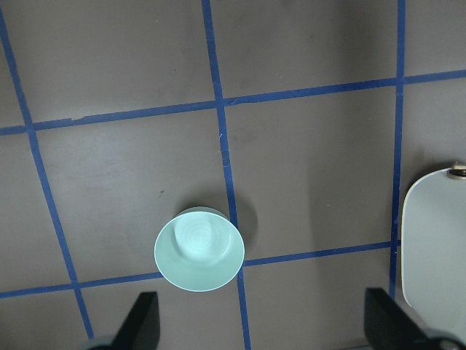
### How far to go forward till I'm level with the mint-green bowl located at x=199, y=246 (millimeters)?
324 millimeters

### Does aligning the hand with the mint-green bowl involve moving right? (Y/N)
N

